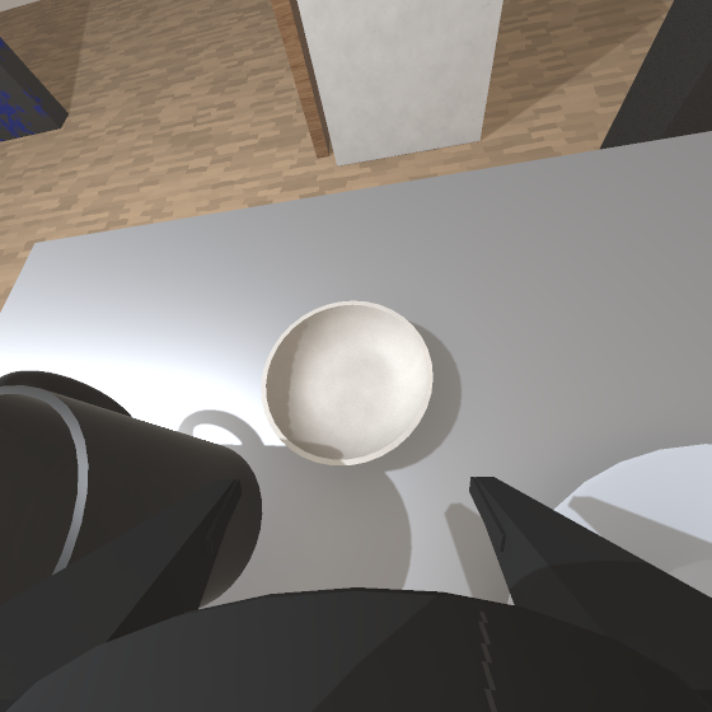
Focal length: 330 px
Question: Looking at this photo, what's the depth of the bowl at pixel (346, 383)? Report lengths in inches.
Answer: 8.2

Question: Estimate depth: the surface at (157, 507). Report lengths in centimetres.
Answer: 11.4

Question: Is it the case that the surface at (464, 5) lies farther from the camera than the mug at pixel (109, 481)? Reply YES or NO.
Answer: YES

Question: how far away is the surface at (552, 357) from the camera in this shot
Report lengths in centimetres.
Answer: 19.7

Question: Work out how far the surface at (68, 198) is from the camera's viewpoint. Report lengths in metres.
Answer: 1.736

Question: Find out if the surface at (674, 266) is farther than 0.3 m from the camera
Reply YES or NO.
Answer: NO

